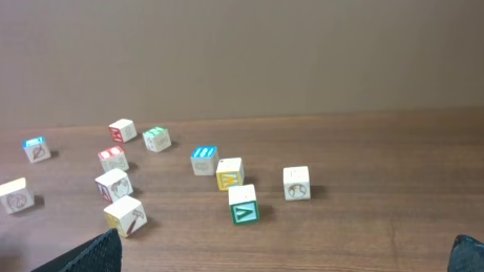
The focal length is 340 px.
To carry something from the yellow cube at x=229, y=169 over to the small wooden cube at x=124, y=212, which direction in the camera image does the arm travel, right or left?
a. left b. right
a

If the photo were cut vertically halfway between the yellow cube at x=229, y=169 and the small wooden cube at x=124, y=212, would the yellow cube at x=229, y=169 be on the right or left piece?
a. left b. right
b

